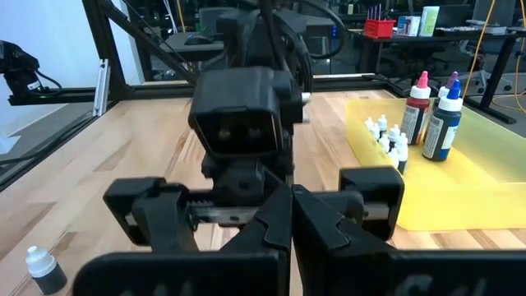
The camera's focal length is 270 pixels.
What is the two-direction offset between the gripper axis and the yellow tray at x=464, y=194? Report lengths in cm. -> 18.5 cm to the right and 7.9 cm down.
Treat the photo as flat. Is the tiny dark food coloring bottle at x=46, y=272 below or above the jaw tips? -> Below.
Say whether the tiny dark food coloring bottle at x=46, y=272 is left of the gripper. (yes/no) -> Yes.
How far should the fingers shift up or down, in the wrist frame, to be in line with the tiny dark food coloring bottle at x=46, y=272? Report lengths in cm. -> 12.4 cm down.
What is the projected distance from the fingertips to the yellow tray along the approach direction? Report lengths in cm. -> 13.5 cm.
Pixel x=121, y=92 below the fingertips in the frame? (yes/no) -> No.
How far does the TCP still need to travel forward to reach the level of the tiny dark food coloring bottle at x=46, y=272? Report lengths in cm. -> 8.1 cm.
